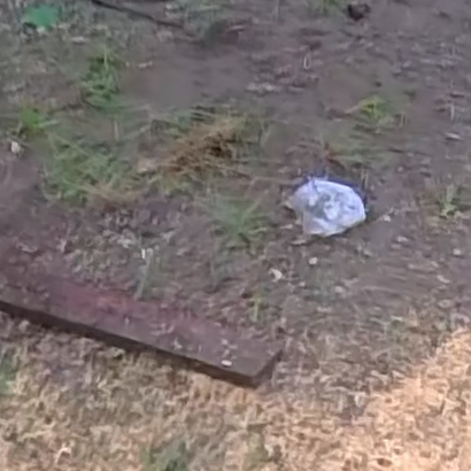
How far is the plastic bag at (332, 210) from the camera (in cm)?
148.9
